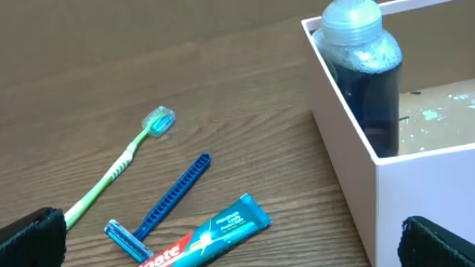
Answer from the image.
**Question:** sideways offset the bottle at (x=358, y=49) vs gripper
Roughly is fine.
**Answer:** Right 9 cm.

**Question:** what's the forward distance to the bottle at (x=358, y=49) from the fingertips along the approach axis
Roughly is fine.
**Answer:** Roughly 17 cm.

